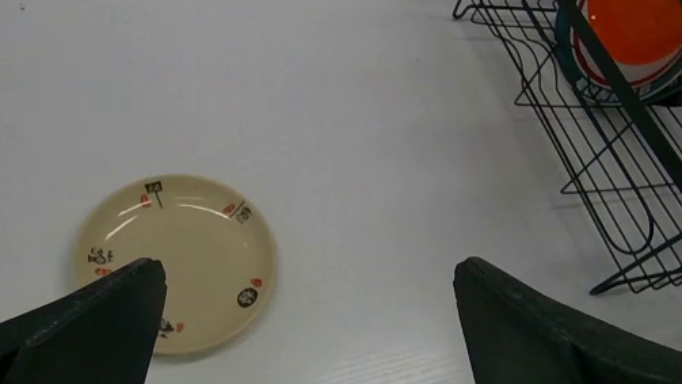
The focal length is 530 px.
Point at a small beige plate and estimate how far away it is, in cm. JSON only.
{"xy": [193, 223], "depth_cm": 43.3}
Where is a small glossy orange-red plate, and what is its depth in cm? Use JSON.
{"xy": [642, 22], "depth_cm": 54.7}
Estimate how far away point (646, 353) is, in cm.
7.9
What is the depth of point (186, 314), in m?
0.393
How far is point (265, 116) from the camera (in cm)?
51.6
